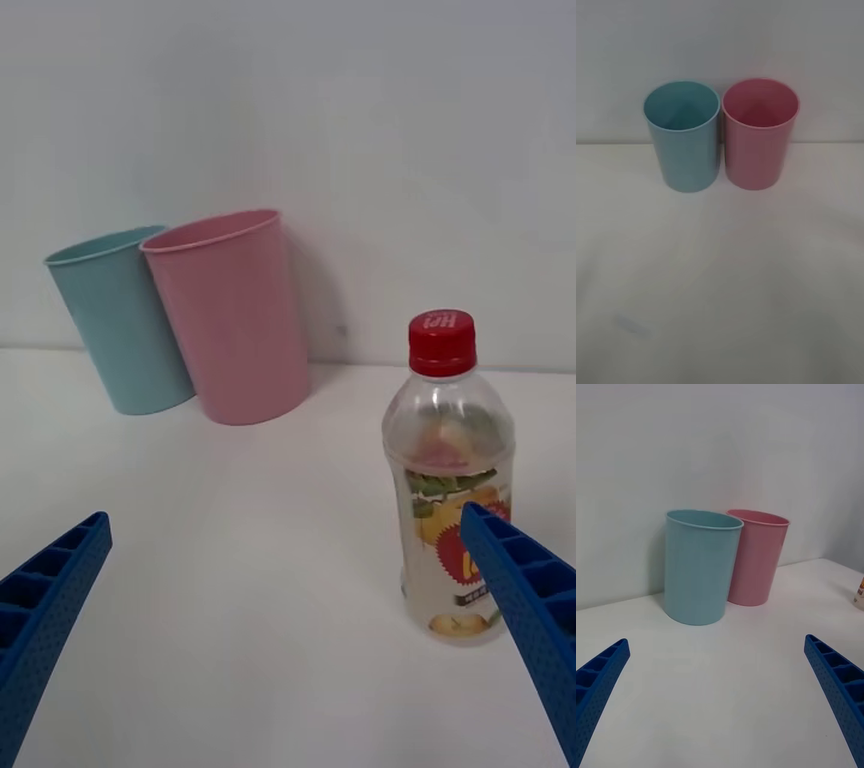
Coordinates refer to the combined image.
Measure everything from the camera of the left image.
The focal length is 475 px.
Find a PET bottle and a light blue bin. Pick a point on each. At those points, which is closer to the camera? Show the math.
PET bottle: at (448, 480), depth: about 22.9 cm
Light blue bin: at (116, 322), depth: about 57.8 cm
Comparison: 22.9 < 57.8
Closer to the camera: PET bottle
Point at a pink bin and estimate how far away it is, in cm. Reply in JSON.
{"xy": [231, 317], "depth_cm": 50.3}
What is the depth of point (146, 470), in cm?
53.0
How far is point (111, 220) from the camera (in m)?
0.721
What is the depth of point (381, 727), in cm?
26.2
